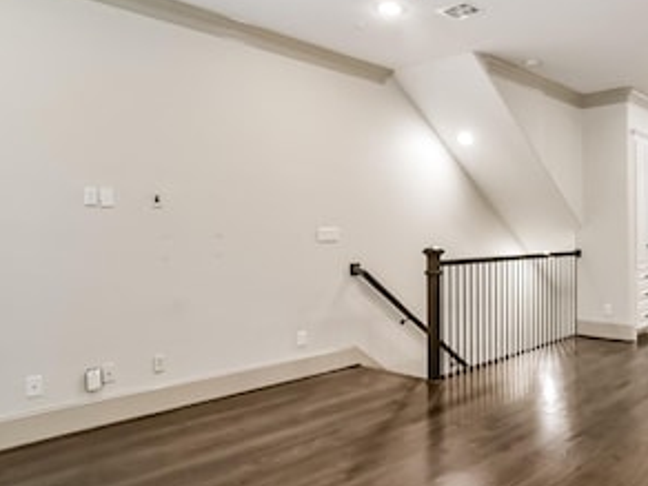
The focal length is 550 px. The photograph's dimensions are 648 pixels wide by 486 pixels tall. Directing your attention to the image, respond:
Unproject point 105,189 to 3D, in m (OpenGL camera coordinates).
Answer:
(-1.35, 0.37, -4.18)

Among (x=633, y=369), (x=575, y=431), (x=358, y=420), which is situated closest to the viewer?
(x=575, y=431)

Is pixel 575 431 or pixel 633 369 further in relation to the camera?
pixel 633 369

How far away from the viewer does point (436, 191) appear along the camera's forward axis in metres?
5.97

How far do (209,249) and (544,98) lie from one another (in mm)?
3802

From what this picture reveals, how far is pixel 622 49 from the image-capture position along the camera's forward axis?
4429mm

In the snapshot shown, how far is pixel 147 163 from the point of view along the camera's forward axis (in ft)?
14.2

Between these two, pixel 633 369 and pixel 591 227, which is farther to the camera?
pixel 591 227

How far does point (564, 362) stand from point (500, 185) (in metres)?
2.20

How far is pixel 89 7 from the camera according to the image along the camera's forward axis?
163 inches

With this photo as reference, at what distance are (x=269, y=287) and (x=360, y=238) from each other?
3.41 feet

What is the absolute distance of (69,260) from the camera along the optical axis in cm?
408

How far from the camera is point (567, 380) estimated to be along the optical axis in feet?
14.6

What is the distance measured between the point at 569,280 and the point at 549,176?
1575mm

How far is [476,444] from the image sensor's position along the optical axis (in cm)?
325

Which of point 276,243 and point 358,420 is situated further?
point 276,243

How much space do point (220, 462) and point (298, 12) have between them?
10.3ft

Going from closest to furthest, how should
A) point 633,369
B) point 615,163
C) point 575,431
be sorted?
1. point 575,431
2. point 633,369
3. point 615,163

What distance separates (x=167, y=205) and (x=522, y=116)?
3.37 meters

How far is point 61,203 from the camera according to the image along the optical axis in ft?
13.3

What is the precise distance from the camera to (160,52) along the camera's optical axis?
14.4 ft

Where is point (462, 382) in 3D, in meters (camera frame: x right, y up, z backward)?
(1.24, -1.23, -4.66)

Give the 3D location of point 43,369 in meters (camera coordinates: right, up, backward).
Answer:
(-1.62, -0.77, -4.01)
